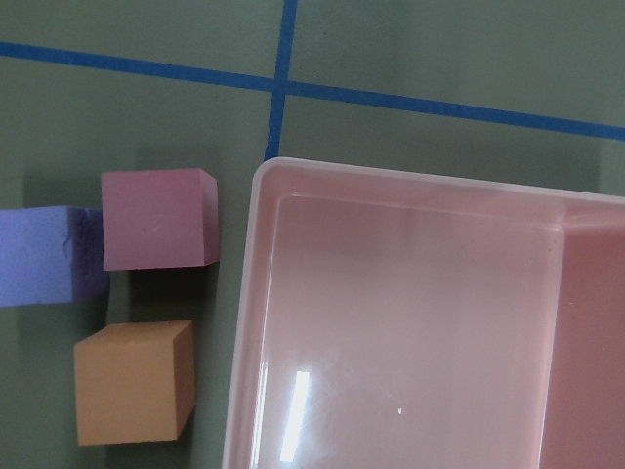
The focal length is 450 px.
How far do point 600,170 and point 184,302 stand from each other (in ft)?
1.115

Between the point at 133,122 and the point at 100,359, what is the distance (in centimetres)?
16.9

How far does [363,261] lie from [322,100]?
12.6 cm

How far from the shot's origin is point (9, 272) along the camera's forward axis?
0.879 ft

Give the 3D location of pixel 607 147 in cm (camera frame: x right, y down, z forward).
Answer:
(23.4, -6.8, 35.6)

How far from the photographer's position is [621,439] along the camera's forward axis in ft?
0.927

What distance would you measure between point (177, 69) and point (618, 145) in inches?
13.71

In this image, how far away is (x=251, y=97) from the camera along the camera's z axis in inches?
13.29

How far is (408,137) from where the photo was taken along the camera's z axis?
0.346 metres

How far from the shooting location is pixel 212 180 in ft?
1.037

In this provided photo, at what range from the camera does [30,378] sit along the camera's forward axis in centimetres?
32.9

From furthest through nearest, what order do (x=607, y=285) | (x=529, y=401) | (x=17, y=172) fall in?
(x=529, y=401)
(x=17, y=172)
(x=607, y=285)

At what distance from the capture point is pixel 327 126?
1.120 feet

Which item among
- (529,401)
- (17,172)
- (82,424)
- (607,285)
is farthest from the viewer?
(529,401)

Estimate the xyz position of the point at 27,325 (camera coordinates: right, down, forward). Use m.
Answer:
(-0.209, 0.068, 0.329)

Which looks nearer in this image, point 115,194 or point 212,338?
point 115,194

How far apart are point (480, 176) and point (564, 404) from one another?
0.180 meters

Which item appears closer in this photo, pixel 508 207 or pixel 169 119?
pixel 508 207

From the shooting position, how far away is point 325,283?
341 mm

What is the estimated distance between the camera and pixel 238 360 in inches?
9.10

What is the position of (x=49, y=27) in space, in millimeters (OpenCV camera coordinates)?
(-192, -150, 327)

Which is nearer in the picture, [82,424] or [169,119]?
[82,424]

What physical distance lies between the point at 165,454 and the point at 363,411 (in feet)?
0.499
